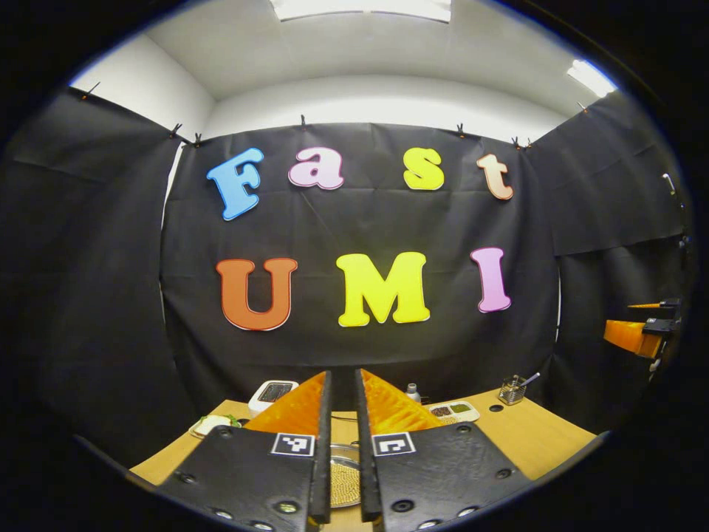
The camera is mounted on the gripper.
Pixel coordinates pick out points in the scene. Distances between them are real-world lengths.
The distance separating the spot at pixel x=308, y=296 and the spot at pixel x=314, y=301 is roughly 1.1 inches.
Out of the spot at pixel x=255, y=104 and the spot at pixel x=314, y=301, closest to the camera is the spot at pixel x=314, y=301.
Between the spot at pixel x=366, y=100 and the spot at pixel x=363, y=193, the one more in the foreground is the spot at pixel x=363, y=193.
The image puts the spot at pixel x=410, y=352 at a depth of 30.8 inches.
The z-distance from the camera to the spot at pixel x=308, y=296 is 31.4 inches.
In camera coordinates, the spot at pixel x=518, y=278 has a depth of 30.9 inches.
